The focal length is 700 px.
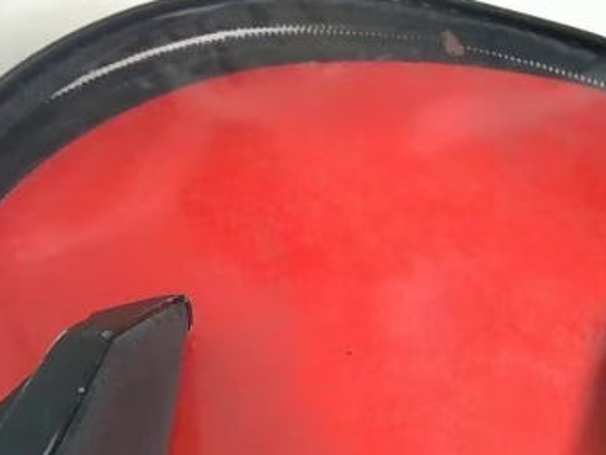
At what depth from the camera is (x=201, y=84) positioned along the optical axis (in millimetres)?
144

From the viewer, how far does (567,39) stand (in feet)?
0.491

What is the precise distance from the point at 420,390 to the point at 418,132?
0.176 feet

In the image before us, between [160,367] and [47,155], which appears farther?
[47,155]

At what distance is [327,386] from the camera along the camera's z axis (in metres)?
0.100

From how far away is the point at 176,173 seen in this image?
128 millimetres

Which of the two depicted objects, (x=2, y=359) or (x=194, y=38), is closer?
(x=2, y=359)

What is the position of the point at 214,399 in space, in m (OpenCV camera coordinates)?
(-0.012, 0.024, 0.100)

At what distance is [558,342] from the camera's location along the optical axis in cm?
10.3

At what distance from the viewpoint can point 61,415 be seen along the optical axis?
0.216 feet

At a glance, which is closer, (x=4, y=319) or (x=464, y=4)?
(x=4, y=319)

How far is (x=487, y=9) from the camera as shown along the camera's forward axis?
6.05 inches

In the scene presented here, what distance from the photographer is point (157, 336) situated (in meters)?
0.090

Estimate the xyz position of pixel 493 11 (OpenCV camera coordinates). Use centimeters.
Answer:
(4.2, -4.7, 15.3)

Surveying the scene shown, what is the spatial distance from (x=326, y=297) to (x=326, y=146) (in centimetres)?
3.3

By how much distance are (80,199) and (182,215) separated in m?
0.018

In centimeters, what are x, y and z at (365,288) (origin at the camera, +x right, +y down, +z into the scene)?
(1.0, 1.0, 11.1)

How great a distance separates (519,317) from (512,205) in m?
0.023

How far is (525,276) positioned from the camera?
11.1cm
